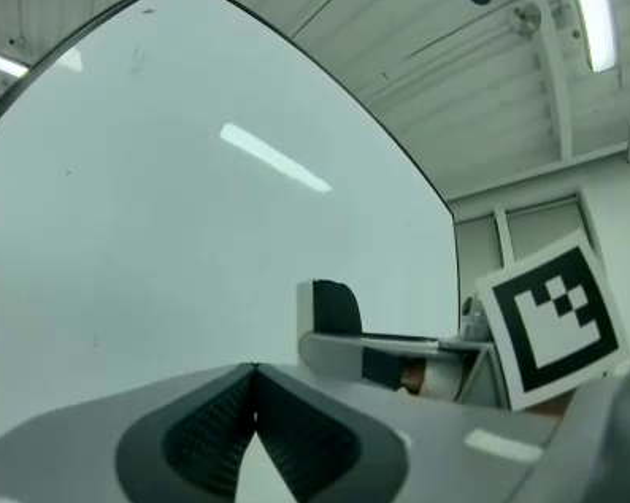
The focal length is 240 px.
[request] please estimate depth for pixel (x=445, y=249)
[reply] 0.763 metres
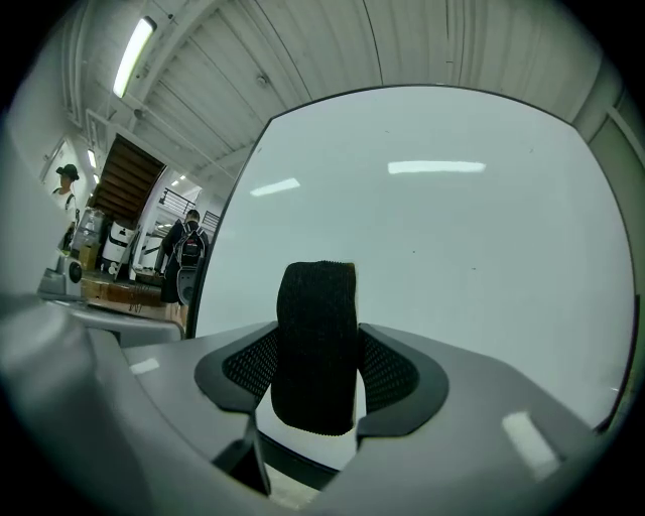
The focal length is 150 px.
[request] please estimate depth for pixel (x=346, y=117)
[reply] 0.279 metres
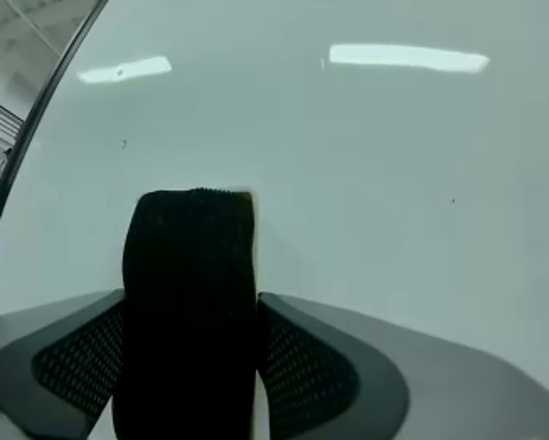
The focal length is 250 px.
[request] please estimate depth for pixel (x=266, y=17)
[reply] 0.138 metres
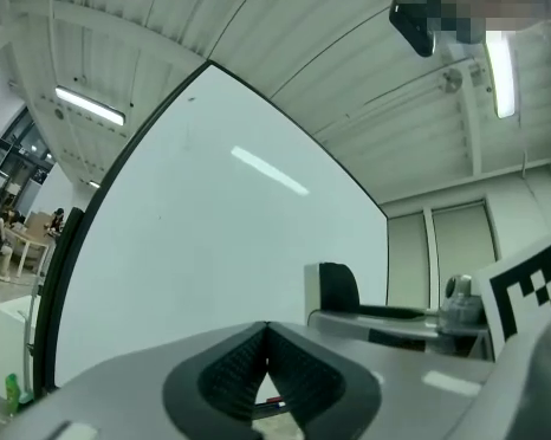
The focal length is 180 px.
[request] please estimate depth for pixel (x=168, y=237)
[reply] 0.276 metres
